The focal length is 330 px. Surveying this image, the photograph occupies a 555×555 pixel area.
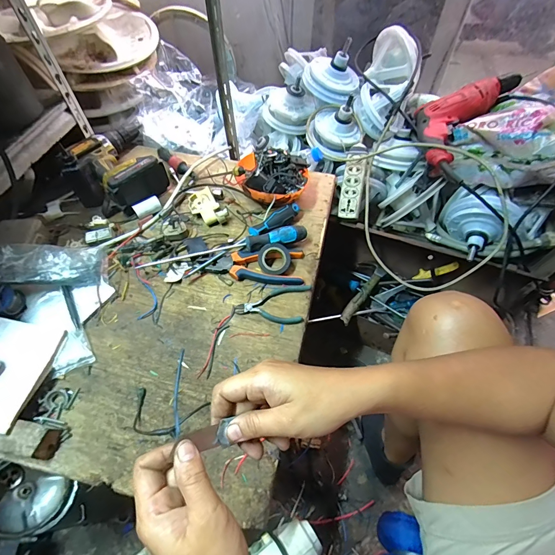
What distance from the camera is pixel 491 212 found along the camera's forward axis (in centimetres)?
64.5

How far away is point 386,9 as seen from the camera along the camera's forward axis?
81.5cm

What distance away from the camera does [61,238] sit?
652 millimetres

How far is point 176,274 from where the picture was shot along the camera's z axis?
1.968 ft

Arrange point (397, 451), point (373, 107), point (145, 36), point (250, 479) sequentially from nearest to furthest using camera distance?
point (250, 479)
point (397, 451)
point (373, 107)
point (145, 36)

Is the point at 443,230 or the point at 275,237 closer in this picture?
the point at 275,237

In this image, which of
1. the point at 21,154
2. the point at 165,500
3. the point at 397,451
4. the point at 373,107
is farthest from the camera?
the point at 373,107

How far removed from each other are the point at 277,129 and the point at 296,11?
43.5 centimetres

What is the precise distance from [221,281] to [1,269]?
352 millimetres

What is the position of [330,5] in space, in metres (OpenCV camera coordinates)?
(0.151, -0.779, 0.955)

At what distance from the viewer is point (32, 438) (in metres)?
0.431

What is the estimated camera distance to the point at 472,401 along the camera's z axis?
0.293 metres

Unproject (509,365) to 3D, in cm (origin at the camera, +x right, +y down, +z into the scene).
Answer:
(21.2, 8.0, 30.5)

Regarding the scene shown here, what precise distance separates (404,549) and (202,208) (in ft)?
2.150

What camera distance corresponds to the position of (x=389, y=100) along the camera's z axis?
29.64 inches

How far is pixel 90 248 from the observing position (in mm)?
600

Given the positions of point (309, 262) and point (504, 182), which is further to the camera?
point (504, 182)

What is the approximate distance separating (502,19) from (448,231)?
0.476m

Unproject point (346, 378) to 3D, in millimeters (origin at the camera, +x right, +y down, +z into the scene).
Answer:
(58, 85, 281)

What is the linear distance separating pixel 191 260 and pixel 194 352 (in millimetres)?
174

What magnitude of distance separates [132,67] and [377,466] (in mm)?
1087

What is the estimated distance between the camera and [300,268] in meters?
0.607
